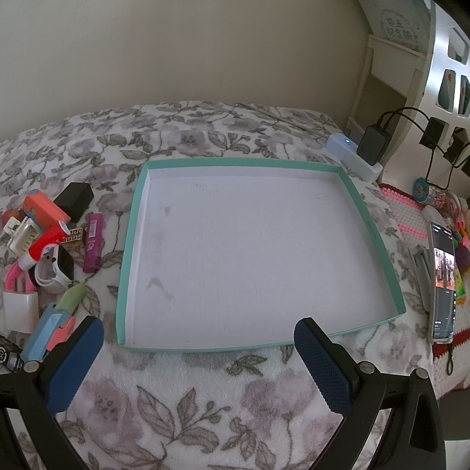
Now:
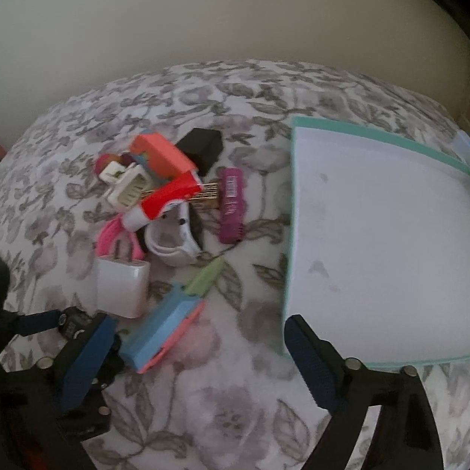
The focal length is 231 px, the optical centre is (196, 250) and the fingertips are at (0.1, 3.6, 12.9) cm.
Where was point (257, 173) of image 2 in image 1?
[114, 215]
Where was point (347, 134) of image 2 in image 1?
[196, 167]
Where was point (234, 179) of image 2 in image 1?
[95, 222]
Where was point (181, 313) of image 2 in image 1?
[52, 324]
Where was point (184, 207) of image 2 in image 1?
[56, 249]
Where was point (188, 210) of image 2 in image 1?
[58, 251]
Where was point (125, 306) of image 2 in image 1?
[24, 325]
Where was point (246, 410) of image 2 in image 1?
[115, 396]
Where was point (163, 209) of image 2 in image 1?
[43, 252]
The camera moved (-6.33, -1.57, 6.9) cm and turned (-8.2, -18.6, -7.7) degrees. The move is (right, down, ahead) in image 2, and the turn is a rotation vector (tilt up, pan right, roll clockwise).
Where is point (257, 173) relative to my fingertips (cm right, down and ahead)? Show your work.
Same point in image 1: (114, 215)
Lens distortion: too large to triangulate
Depth ≈ 21.9 cm
Right of the camera ≈ 6.1 cm
Down from the camera ≈ -7.8 cm
From the fingertips = (right, down, depth) - fingertips = (6.1, -7.8, 21.9) - (0.1, 3.6, 12.9) = (6.0, -11.4, 9.0) cm
Would the fingertips close on that exact spot? no
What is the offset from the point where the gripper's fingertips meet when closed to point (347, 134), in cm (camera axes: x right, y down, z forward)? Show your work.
Same point in image 1: (196, 167)
Lens distortion: too large to triangulate
Depth ≈ 19.1 cm
Right of the camera ≈ 16.7 cm
Down from the camera ≈ -12.9 cm
From the fingertips = (right, down, depth) - fingertips = (16.7, -12.9, 19.1) - (0.1, 3.6, 12.9) = (16.6, -16.5, 6.2) cm
Would the fingertips close on that exact spot? no
